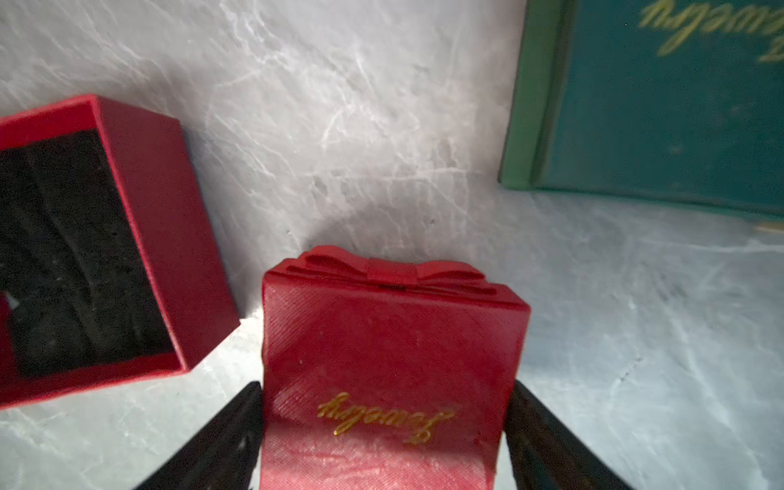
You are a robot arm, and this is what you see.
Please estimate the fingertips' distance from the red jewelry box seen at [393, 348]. 2.1 cm.
